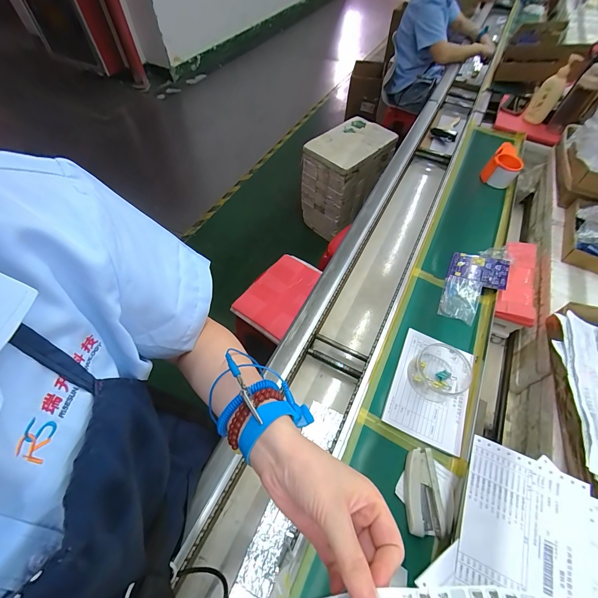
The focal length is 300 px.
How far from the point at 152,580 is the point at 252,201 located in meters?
2.156

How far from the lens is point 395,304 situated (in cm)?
66.8

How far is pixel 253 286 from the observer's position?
1018 millimetres

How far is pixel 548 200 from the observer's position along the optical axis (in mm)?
868

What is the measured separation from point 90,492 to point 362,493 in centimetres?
18.9

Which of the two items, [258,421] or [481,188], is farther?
[481,188]

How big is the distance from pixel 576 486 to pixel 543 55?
1895 millimetres

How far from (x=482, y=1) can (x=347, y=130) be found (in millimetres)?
1348

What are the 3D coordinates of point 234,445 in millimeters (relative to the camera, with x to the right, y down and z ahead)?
(-58, 130, 264)

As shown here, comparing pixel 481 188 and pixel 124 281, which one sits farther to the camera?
pixel 481 188

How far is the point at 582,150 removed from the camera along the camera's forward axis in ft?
2.427

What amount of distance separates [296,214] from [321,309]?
1.550 metres

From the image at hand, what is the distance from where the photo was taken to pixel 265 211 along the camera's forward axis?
7.182 ft

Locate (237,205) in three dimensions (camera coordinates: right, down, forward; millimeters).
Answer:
(-460, -707, 2232)

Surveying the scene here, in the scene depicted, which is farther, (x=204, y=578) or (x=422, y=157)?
(x=422, y=157)

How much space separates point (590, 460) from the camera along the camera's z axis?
0.406 metres

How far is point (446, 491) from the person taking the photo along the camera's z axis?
0.477 meters

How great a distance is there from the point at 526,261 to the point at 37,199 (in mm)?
906

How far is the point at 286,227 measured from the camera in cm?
210.9

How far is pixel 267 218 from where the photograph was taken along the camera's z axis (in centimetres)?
217.1

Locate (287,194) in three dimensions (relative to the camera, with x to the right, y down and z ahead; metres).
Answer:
(-0.083, -0.757, 2.143)

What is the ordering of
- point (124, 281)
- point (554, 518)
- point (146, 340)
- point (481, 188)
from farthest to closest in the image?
1. point (481, 188)
2. point (554, 518)
3. point (146, 340)
4. point (124, 281)

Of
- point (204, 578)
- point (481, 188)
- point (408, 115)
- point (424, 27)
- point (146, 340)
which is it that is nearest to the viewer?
point (146, 340)
